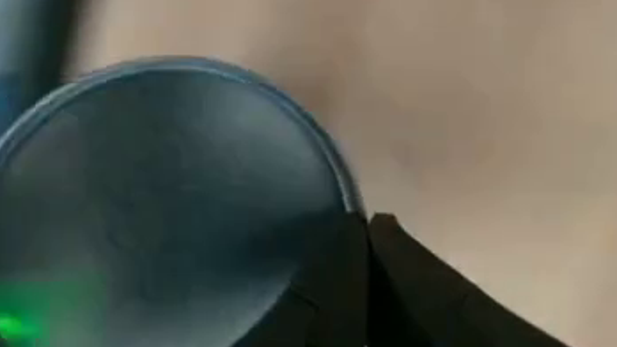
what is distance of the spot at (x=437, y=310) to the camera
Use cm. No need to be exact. 7
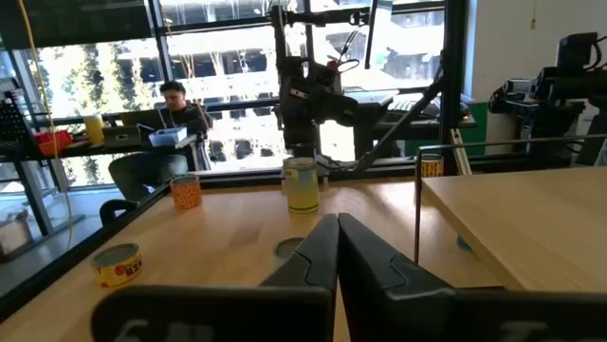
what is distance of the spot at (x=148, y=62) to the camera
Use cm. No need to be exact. 261
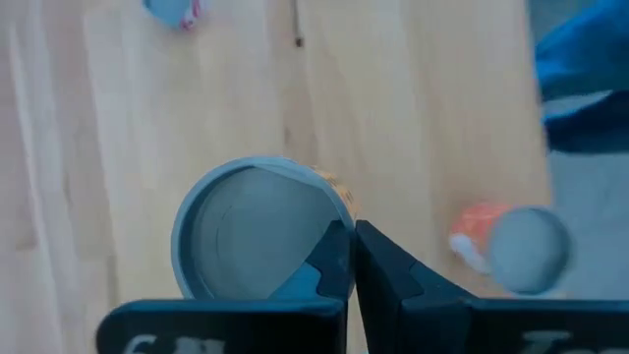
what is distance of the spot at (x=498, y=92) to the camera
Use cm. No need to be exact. 28
